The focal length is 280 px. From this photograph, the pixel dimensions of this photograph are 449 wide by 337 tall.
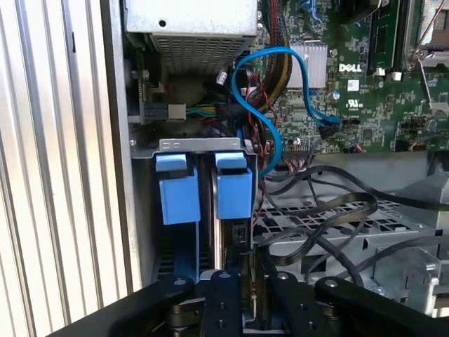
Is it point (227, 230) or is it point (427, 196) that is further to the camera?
point (427, 196)

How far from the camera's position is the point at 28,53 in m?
0.26

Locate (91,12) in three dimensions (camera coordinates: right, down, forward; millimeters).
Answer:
(-125, -151, 259)

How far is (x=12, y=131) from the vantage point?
265 mm

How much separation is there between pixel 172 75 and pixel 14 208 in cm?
20.7

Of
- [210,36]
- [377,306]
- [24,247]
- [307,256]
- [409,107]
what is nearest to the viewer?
[377,306]

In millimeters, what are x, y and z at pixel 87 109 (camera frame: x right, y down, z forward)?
(-136, -62, 274)

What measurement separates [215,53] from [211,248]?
124 mm

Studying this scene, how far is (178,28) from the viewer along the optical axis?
0.424 feet

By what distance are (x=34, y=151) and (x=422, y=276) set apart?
1.153 ft

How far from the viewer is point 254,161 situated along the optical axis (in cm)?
16.0

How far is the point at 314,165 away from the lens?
322mm

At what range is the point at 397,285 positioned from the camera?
22.6 cm

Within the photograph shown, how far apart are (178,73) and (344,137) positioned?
19.3 cm

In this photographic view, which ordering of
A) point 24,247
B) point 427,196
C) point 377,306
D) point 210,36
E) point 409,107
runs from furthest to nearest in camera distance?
1. point 409,107
2. point 24,247
3. point 427,196
4. point 210,36
5. point 377,306

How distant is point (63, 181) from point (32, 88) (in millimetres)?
93

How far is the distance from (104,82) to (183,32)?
0.571 ft

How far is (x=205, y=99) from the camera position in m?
0.27

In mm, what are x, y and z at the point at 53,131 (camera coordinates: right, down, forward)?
(-169, -40, 272)

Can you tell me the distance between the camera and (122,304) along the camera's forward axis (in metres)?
0.09

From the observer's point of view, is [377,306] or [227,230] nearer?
[377,306]

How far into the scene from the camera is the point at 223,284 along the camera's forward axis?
0.10 metres

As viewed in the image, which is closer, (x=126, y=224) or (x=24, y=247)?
(x=126, y=224)
